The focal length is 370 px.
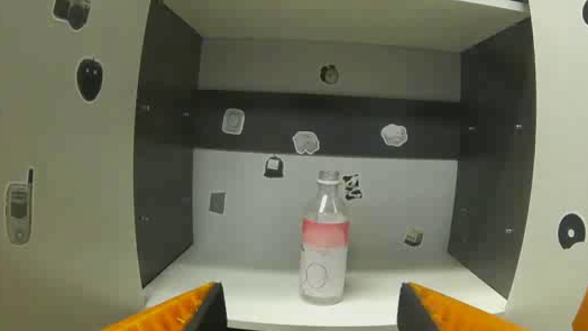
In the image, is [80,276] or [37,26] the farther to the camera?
[80,276]

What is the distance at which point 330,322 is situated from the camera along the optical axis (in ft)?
1.25

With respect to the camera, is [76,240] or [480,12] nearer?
[76,240]

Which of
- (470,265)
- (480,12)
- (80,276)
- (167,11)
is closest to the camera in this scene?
(80,276)

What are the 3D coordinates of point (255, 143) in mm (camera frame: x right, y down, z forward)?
(-68, -44, 620)

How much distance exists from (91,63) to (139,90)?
0.12 metres

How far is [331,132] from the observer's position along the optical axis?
2.007ft

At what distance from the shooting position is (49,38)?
0.666 ft

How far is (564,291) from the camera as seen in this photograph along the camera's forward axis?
0.26 meters

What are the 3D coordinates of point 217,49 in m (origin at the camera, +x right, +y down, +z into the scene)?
(-0.143, -0.235, 0.609)

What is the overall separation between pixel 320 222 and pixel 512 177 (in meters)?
0.26

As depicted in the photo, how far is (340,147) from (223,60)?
27.5 cm

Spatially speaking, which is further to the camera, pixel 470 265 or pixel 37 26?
pixel 470 265

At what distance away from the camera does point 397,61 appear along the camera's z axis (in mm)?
597

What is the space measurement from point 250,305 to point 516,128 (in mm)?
427

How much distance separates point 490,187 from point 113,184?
1.603ft

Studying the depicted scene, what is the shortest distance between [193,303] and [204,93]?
53.9cm

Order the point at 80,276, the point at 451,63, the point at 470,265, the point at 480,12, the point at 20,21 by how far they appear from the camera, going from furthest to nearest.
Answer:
the point at 451,63, the point at 470,265, the point at 480,12, the point at 80,276, the point at 20,21

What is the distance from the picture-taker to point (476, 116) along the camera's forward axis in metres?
0.53

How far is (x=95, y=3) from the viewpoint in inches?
9.82

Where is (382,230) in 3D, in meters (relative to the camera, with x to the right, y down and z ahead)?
(0.156, 0.135, 0.622)

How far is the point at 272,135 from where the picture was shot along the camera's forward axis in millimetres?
617

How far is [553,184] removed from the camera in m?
0.31
